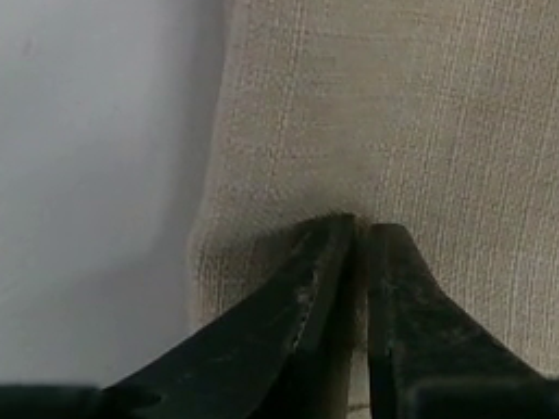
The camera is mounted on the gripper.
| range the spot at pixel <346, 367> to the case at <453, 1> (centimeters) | 8.0 |
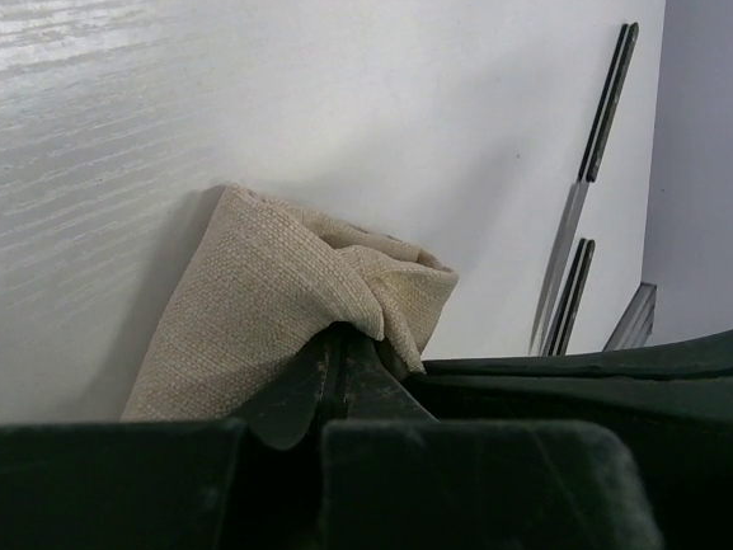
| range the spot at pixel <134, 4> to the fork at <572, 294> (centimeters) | 31.4 |
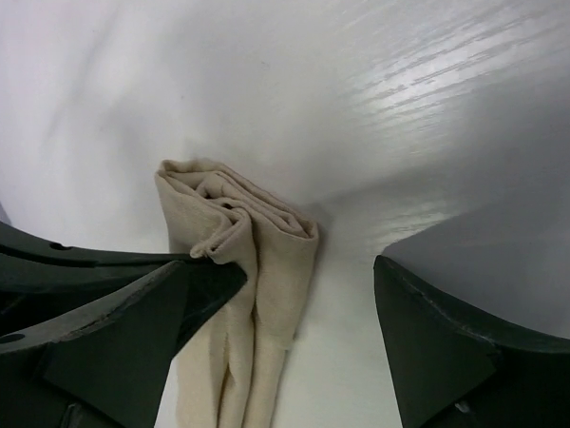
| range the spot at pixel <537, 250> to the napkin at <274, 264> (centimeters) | 10.3 |
